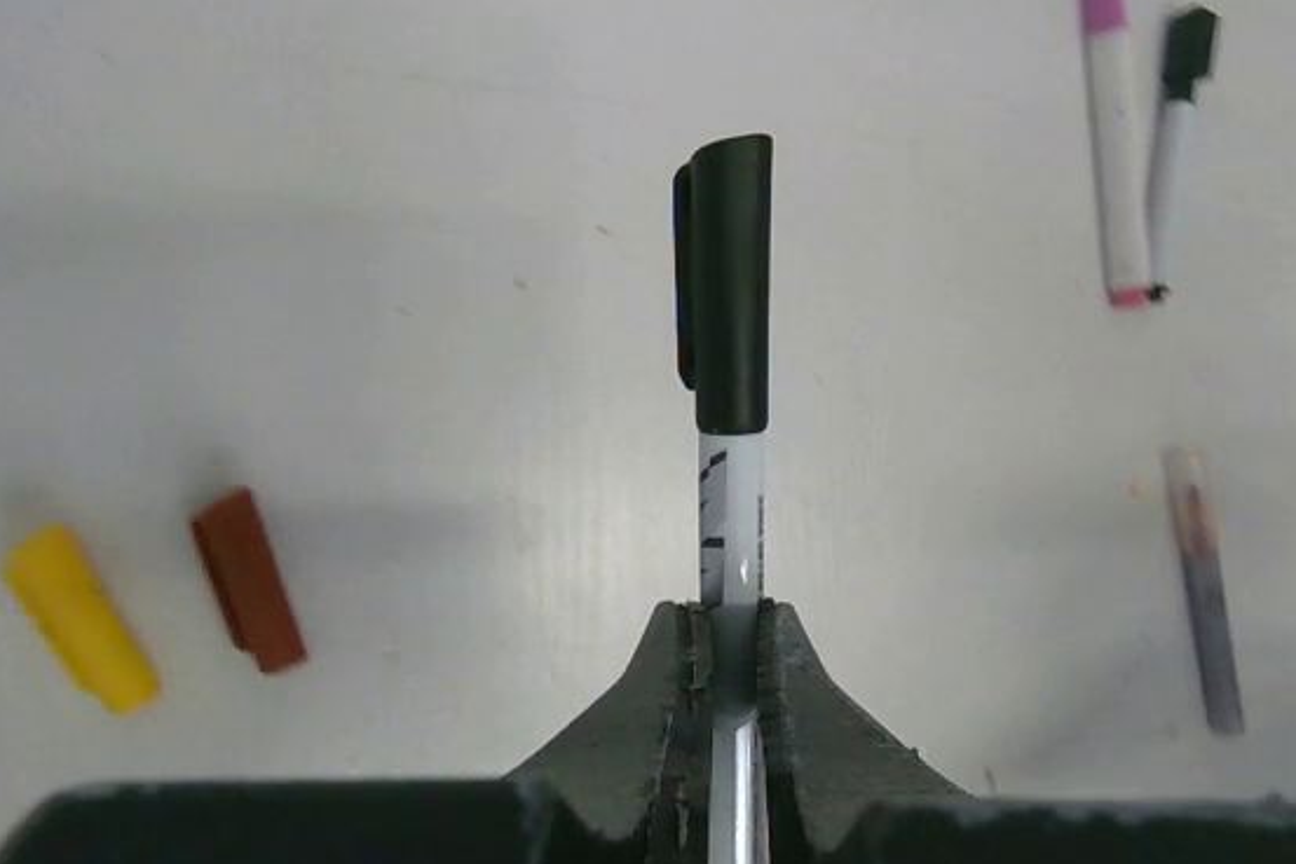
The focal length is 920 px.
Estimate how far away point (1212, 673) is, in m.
0.351
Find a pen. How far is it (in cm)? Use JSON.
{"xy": [1194, 29], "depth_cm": 32.0}
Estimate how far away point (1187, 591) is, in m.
0.349
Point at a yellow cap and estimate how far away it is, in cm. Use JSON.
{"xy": [48, 572], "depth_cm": 18.5}
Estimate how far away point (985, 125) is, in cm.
29.6
